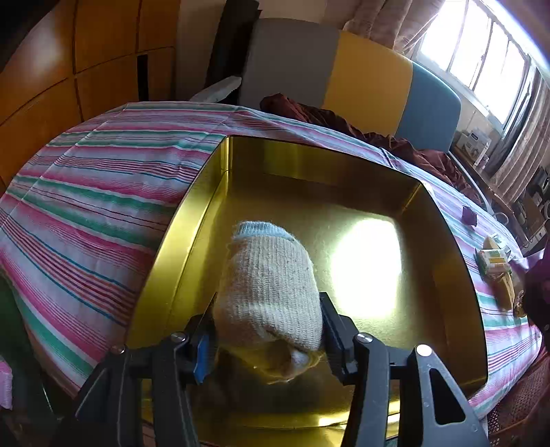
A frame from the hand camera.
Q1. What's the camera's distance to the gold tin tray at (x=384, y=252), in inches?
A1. ~9 inches.

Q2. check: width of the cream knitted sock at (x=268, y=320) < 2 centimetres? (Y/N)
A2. N.

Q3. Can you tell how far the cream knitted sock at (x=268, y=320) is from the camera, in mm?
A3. ~77 millimetres.

